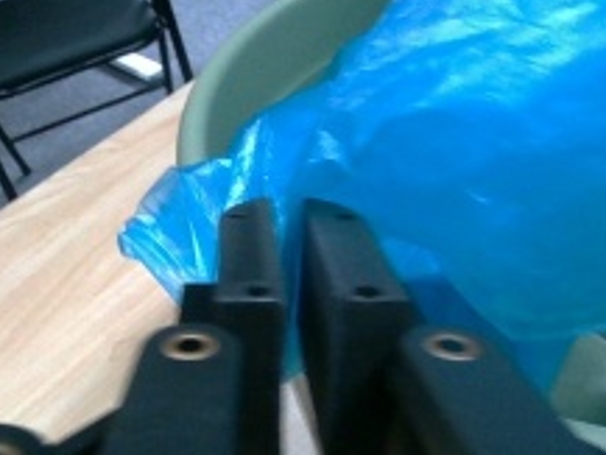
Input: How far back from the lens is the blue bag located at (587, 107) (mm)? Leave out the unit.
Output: 109
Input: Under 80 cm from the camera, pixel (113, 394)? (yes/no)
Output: yes
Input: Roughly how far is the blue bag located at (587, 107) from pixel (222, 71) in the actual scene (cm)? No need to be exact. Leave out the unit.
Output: 11
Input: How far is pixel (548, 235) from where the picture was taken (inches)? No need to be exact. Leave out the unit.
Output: 5
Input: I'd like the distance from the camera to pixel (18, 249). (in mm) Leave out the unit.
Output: 431
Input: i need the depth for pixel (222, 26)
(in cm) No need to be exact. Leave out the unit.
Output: 195
